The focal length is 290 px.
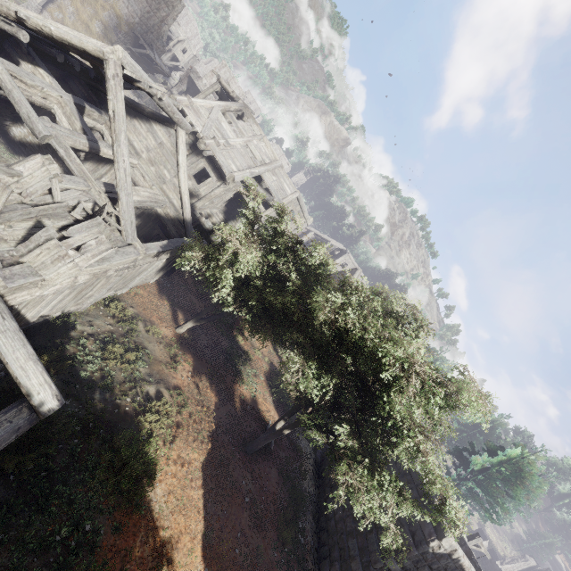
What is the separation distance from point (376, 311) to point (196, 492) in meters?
7.61

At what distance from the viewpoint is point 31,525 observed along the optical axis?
5.46m

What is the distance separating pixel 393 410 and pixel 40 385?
8.47 m

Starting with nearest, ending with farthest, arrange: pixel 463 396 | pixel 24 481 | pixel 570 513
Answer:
pixel 24 481 < pixel 463 396 < pixel 570 513

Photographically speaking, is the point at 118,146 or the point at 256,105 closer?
the point at 118,146

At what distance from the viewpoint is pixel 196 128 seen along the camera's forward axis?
606 inches

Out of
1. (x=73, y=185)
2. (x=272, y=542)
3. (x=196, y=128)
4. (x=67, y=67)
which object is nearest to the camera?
(x=73, y=185)

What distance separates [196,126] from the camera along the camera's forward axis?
1547 cm

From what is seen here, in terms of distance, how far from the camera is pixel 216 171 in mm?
16531

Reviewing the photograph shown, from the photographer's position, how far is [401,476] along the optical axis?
1221cm

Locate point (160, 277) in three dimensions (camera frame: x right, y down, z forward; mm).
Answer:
(-7087, -479, 16141)

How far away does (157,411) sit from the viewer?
29.8 ft

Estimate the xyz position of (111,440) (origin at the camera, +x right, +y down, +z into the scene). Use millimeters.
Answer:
(-4620, 4121, 7602)

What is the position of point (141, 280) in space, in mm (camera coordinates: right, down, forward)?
(-6699, -228, 13273)

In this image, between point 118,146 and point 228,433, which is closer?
point 118,146

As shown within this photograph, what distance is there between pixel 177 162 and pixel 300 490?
15.2 metres

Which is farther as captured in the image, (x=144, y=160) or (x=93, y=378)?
(x=144, y=160)

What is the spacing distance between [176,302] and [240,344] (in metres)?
5.08

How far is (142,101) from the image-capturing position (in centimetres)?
3238

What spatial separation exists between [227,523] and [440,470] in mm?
6357

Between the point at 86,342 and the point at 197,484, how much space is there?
5.65 meters

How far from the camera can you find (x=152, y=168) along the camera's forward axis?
519 inches

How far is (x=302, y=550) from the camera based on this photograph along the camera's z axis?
35.1ft
